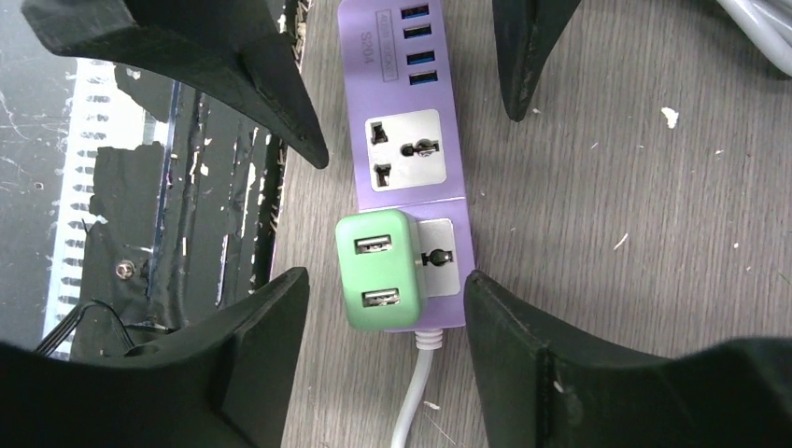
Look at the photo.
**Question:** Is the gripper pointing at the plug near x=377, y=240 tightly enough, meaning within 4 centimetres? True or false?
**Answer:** true

